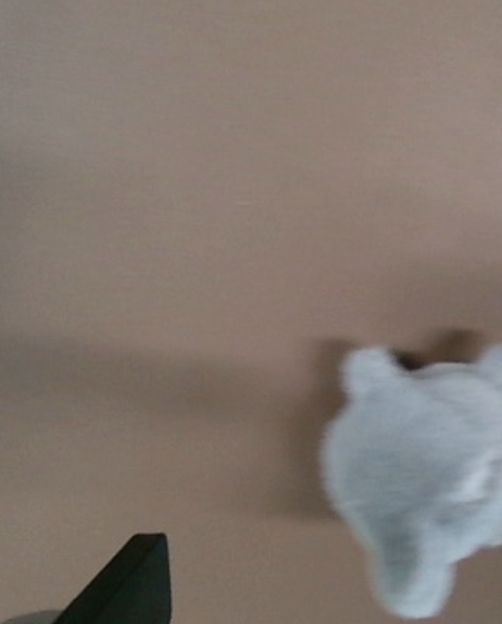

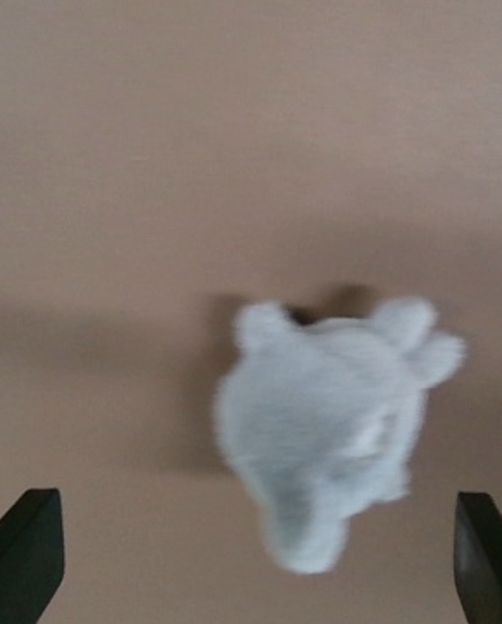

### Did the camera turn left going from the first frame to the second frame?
no

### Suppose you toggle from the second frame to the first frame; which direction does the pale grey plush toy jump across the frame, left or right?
right

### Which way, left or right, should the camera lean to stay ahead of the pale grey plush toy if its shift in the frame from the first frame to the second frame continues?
left

